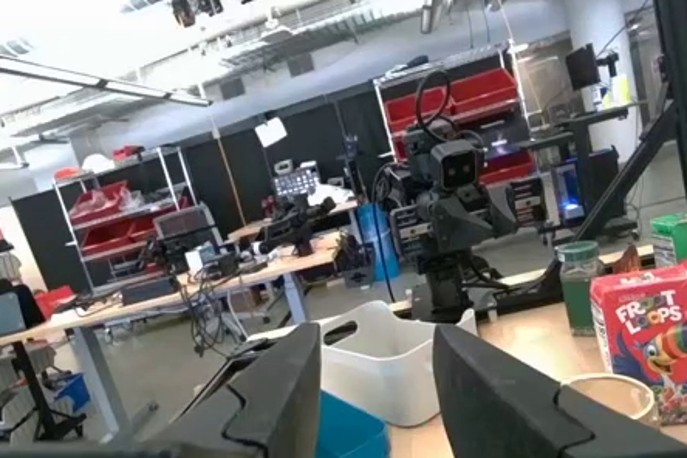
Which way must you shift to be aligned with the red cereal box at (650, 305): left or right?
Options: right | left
right
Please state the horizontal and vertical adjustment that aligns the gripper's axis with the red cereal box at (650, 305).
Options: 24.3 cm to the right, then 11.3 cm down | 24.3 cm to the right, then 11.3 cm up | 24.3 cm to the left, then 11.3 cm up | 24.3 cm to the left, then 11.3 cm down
24.3 cm to the right, then 11.3 cm down
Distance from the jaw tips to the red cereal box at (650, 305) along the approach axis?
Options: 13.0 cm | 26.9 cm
26.9 cm
